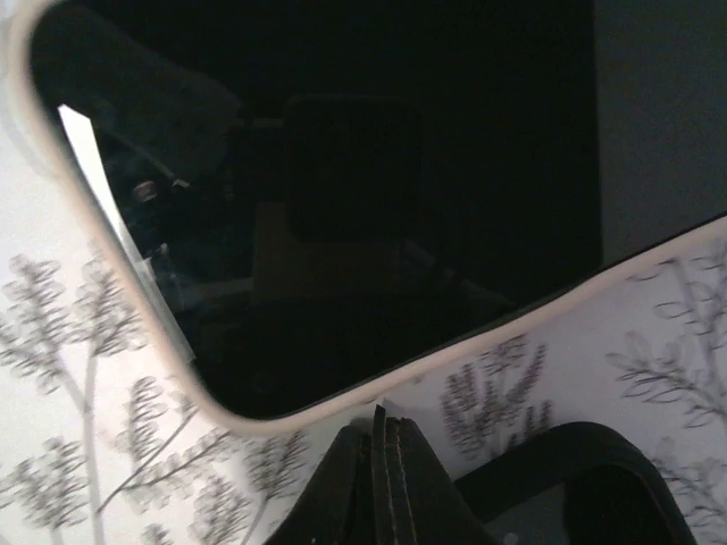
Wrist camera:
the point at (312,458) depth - 0.096 m
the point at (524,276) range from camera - 0.080 m
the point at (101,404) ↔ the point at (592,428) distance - 0.096 m
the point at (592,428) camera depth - 0.098 m
